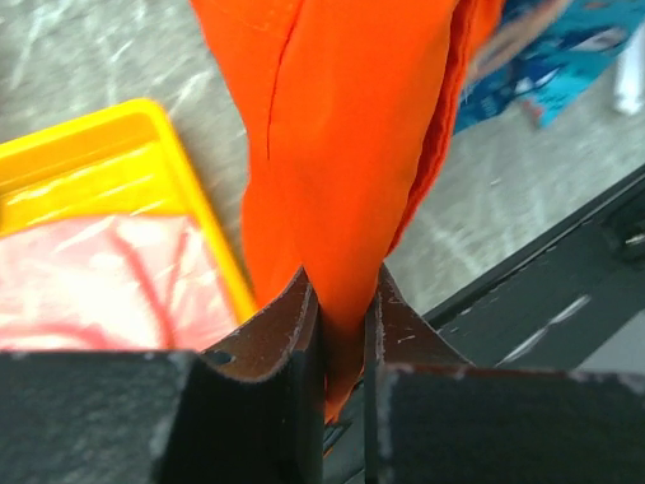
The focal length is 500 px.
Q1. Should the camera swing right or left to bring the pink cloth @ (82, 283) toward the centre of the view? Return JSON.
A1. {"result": "left"}

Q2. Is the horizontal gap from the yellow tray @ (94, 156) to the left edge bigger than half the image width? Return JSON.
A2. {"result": "no"}

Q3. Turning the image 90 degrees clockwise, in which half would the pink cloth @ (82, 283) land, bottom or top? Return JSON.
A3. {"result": "top"}

